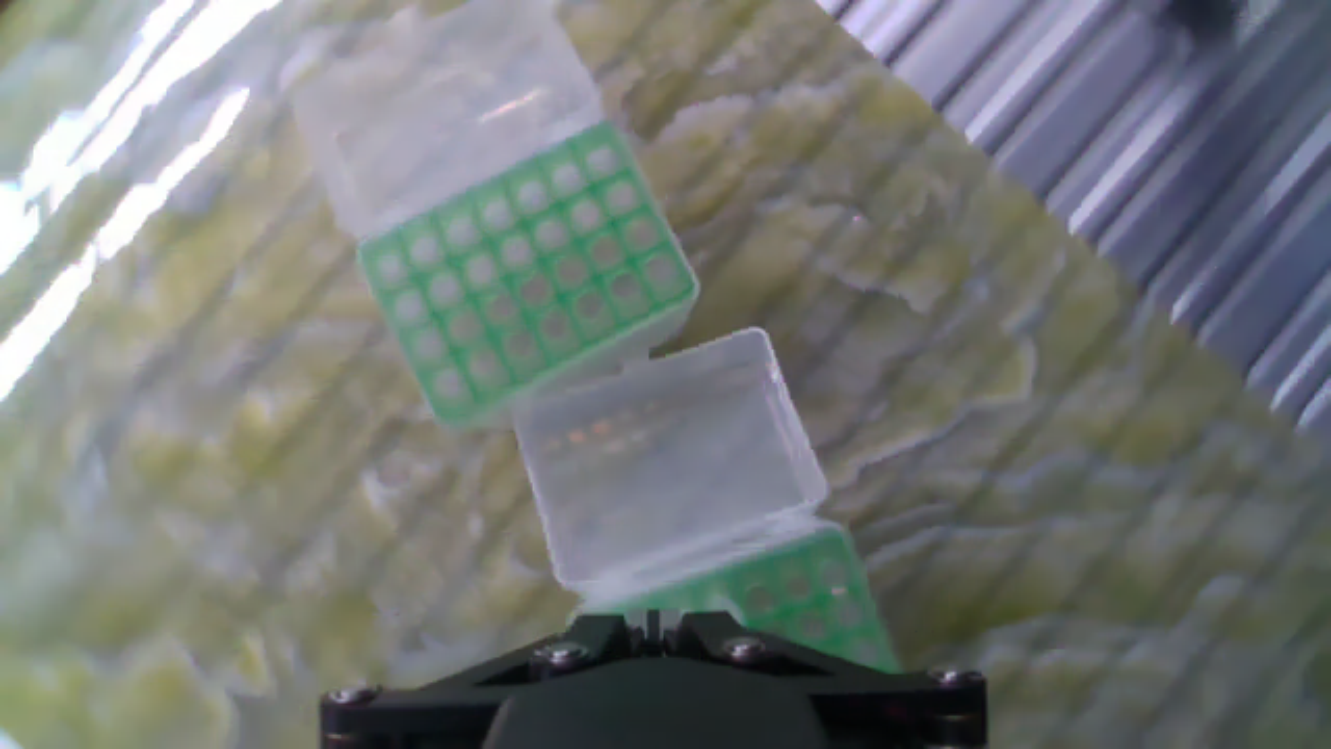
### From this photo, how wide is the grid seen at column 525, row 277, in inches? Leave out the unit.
3.4

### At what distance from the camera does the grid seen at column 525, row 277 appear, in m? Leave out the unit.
0.397

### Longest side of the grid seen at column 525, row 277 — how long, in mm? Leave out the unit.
122

